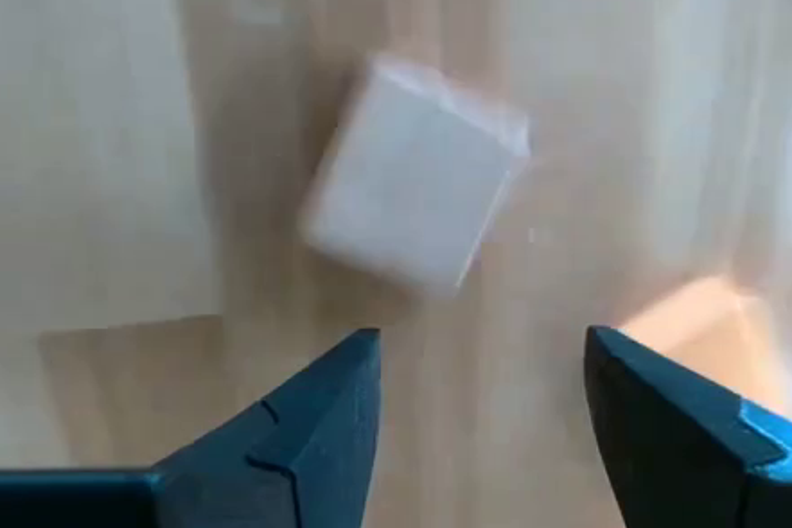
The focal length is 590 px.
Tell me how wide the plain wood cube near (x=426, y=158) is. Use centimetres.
My estimate is 3.5cm.

